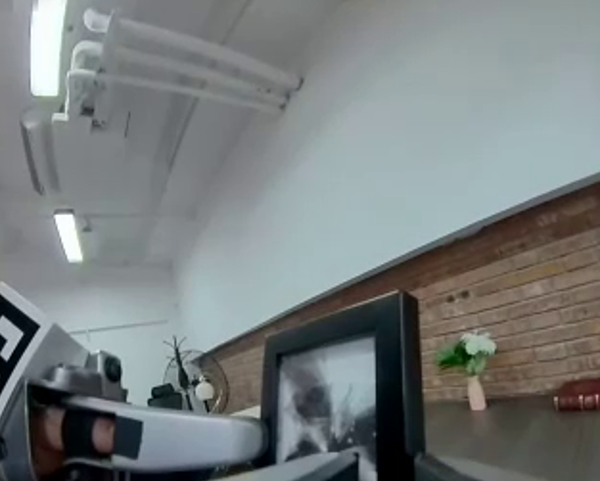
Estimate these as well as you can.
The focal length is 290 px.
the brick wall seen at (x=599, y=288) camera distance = 61 cm
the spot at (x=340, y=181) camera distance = 155 cm
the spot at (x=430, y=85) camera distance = 113 cm
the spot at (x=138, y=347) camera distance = 423 cm
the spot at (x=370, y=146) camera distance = 138 cm
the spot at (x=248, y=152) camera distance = 257 cm
